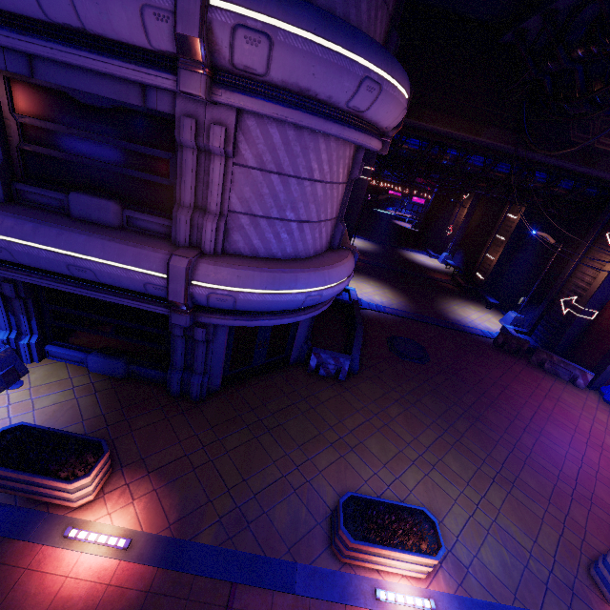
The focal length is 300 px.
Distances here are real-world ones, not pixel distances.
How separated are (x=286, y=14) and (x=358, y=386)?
409 inches

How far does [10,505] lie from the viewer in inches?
234

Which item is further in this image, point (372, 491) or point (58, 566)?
point (372, 491)

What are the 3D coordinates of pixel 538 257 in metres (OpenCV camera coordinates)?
(15.87, -3.21, 20.77)

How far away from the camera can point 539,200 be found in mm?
18094

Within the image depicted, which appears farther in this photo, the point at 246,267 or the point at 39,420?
the point at 39,420

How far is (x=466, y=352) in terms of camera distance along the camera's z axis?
15.8 metres

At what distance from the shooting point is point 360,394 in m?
11.1

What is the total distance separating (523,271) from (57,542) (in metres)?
26.8

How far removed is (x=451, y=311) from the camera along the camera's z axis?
67.1ft

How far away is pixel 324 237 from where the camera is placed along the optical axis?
8891mm

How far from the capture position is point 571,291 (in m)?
17.0

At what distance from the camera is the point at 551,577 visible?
708cm

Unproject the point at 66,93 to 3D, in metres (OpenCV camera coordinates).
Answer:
(-4.96, -4.39, 6.34)

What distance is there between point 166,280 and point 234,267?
151cm

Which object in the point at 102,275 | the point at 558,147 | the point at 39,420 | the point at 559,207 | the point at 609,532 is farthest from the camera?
the point at 559,207

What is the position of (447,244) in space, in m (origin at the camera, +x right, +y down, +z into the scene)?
(15.53, -6.60, 33.25)

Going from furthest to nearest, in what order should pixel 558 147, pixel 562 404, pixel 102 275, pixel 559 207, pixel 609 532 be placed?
pixel 559 207
pixel 562 404
pixel 558 147
pixel 609 532
pixel 102 275

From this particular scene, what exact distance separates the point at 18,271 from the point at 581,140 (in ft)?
64.6

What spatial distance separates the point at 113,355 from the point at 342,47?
961 centimetres

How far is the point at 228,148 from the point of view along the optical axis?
241 inches

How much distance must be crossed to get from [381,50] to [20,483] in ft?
35.4

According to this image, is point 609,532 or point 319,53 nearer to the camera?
point 319,53
